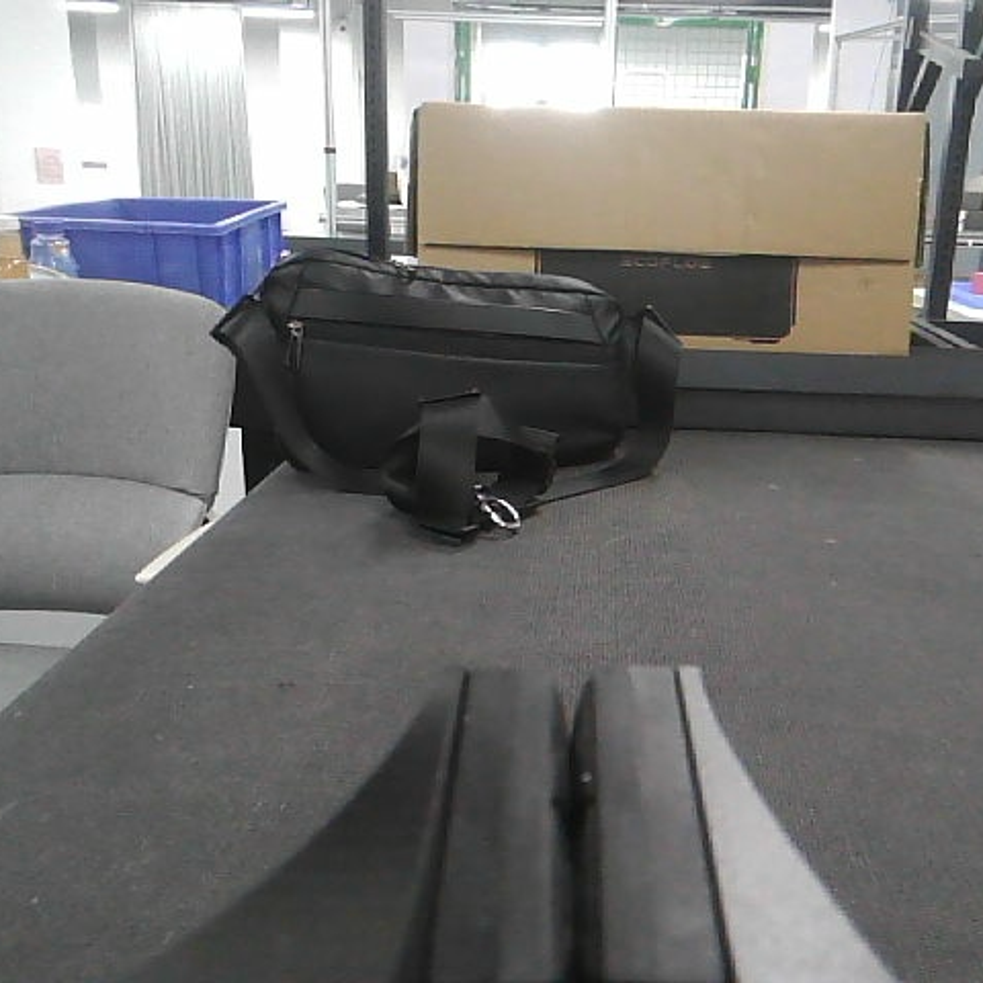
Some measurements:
Would the conveyor near column 904, row 617 be cut away before the middle if you cropped the photo bit by bit from its left side? No.
Should the camera swing left or right to carry the conveyor near column 904, row 617 away from the centre of the view? Left.
After spinning the image a half circle, would the blue bin near column 148, row 244 lie left or right of centre? Right.
Pulled directly away from the camera, would the conveyor near column 904, row 617 lead the way ahead of the grey chair near column 44, row 439? No.
Which side of the photo is the blue bin near column 148, row 244 on, left or right? Left.
